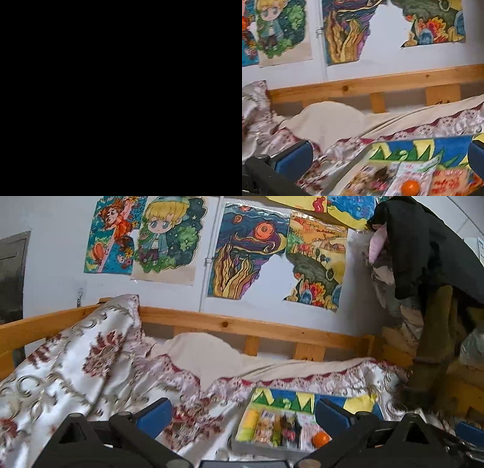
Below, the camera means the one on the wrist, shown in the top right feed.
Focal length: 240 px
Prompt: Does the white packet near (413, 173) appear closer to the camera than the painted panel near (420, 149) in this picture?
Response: yes

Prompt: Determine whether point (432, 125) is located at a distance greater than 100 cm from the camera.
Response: no

